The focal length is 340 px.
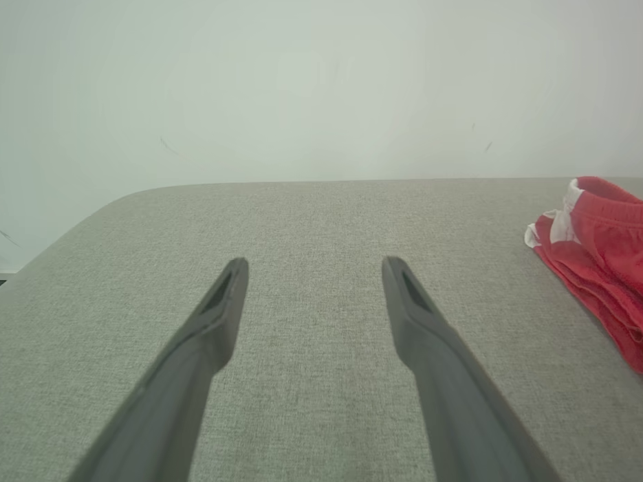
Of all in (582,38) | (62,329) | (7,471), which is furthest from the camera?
(582,38)

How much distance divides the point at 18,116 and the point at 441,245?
0.783m

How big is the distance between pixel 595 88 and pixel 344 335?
2.134 feet

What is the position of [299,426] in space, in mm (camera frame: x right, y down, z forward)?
(-12, 104, 179)

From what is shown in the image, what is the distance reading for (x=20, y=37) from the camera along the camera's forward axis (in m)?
0.536

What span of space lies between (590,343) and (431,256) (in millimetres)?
124

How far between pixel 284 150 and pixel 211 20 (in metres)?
0.233

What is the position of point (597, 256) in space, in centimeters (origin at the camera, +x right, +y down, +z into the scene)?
(19.7, 1.1, 23.6)

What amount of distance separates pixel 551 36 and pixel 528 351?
1.854 feet

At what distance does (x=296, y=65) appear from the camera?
566 mm

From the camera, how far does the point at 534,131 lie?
605 millimetres

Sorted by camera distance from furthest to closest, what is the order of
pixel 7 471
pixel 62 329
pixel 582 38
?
1. pixel 582 38
2. pixel 62 329
3. pixel 7 471

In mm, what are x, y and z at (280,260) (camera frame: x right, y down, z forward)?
(-37, 17, 298)

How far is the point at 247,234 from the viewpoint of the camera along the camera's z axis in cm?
34.2

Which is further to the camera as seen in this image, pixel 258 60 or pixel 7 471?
pixel 258 60

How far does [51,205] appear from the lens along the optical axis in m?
0.687

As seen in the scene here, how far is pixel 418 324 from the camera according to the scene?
83 millimetres

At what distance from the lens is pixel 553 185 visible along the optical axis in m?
0.433

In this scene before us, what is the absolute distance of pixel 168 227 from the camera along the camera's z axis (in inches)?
14.65

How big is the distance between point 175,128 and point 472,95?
530 millimetres

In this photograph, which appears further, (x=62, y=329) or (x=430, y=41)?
(x=430, y=41)

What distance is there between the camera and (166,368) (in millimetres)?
66

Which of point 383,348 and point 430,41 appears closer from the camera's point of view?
point 383,348
